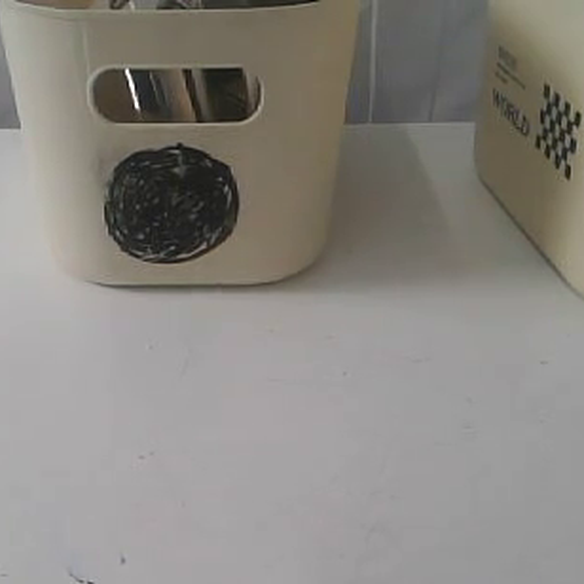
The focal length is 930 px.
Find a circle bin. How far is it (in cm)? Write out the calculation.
Pixel: (146, 203)
Endpoints: (25, 142), (340, 142)
Size in the image = 340 − 25 = 315 px
True size ≈ 15.6 cm
Distance = focal length × true size ÷ size in the image = 930 × 15.6 ÷ 315 = 46.1 cm
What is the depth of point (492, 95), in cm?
56.2
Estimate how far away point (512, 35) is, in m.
0.522
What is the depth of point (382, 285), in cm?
50.3
